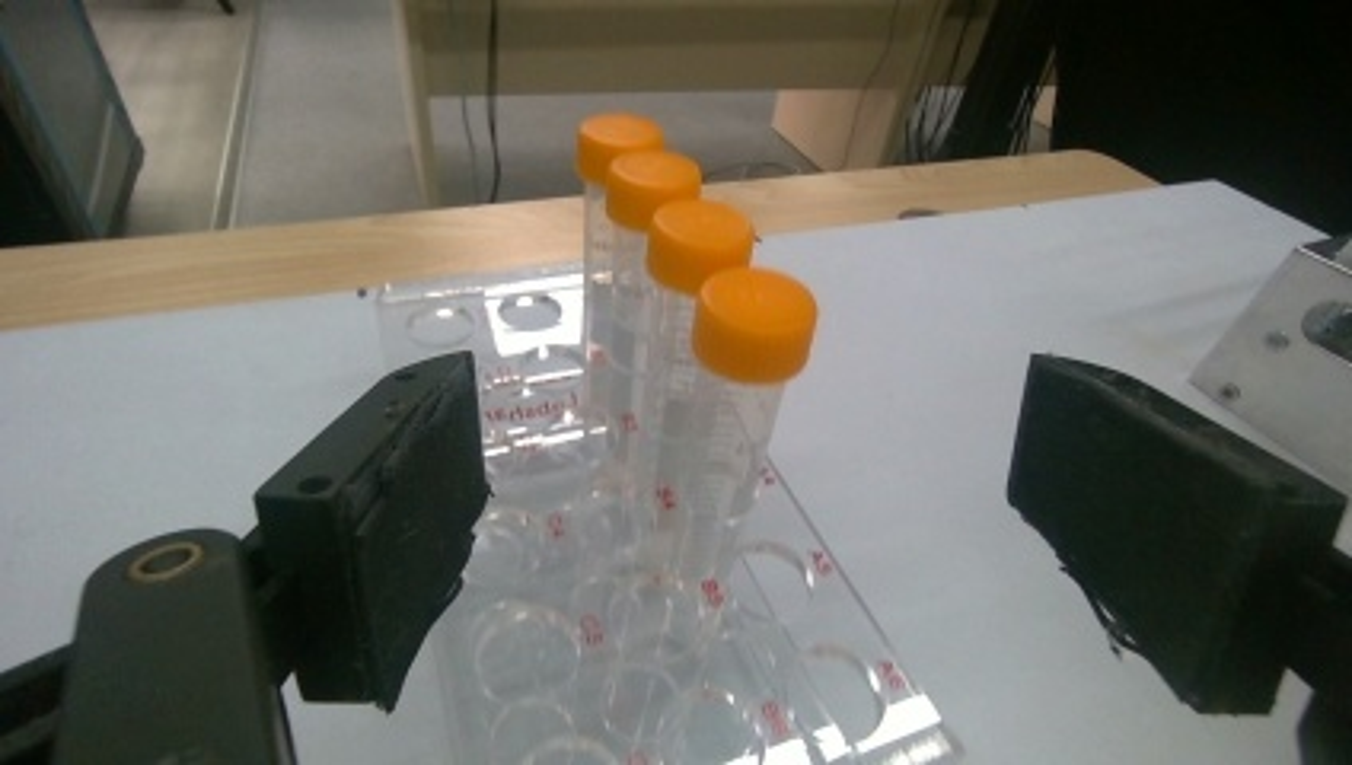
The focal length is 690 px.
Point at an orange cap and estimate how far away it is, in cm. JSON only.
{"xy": [757, 307], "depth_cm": 11.5}
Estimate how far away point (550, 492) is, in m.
0.146
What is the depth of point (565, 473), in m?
0.151
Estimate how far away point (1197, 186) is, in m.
0.501
